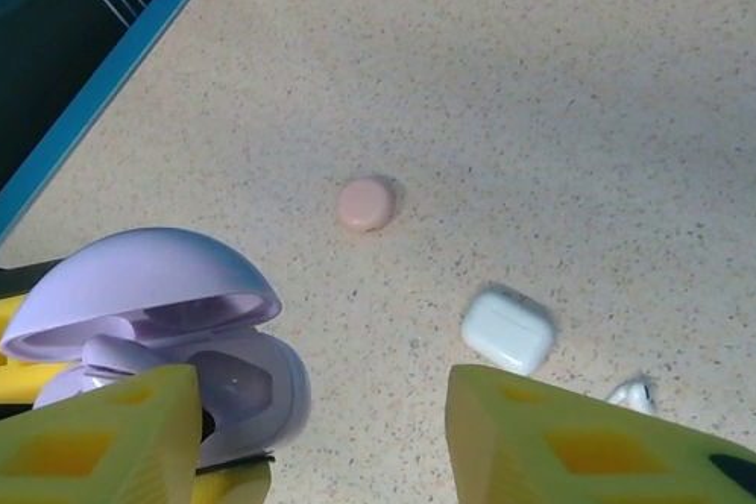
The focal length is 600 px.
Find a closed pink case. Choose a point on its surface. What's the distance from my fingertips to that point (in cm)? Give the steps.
Where the fingertips would meet: pixel (322, 393), depth ≈ 9.3 cm
Closed pink case: pixel (363, 205), depth ≈ 49.9 cm
Ahead = object depth - fingertip depth = 49.9 - 9.3 = 40.6 cm
Right of the fingertips ≈ 4.1 cm
Down from the fingertips ≈ -0.7 cm
Distance = sqrt(ahead^2 + right^2 + down^2) = sqrt(40.6^2 + 4.1^2 + (-0.7)^2) = 40.8 cm
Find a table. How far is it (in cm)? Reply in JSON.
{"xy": [617, 107], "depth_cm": 48.6}
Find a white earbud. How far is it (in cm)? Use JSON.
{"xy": [629, 392], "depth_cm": 37.3}
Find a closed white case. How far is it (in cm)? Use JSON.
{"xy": [506, 327], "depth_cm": 41.0}
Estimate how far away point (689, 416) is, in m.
0.366
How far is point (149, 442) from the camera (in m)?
0.068
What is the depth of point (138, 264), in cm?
9.7
